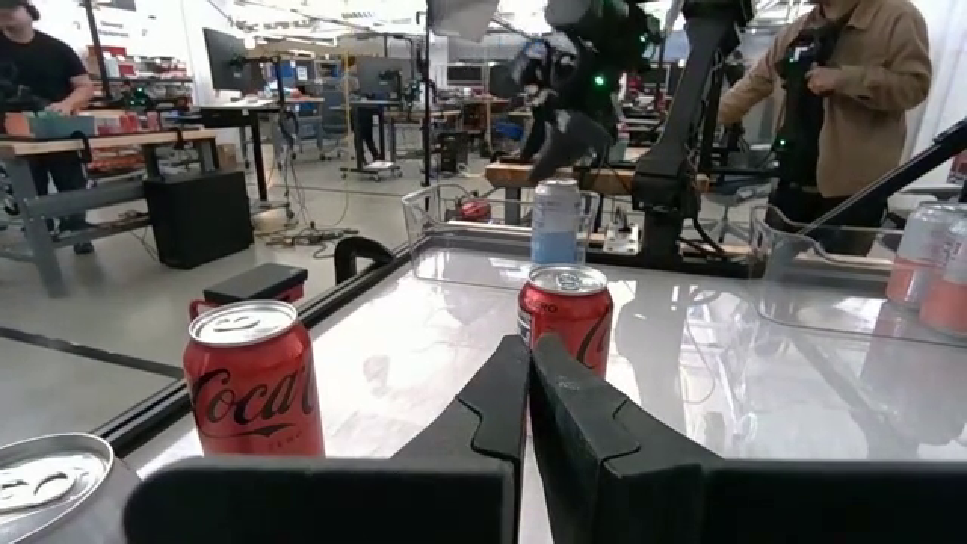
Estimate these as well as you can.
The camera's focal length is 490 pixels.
To bring the tool in line with the red can at pixel (250, 370), nudge it left.
The red can at pixel (250, 370) sits 250 mm from the camera.
In tool coordinates, the vertical delta from the gripper's pointing axis to the red can at pixel (250, 370) is 75 mm down.
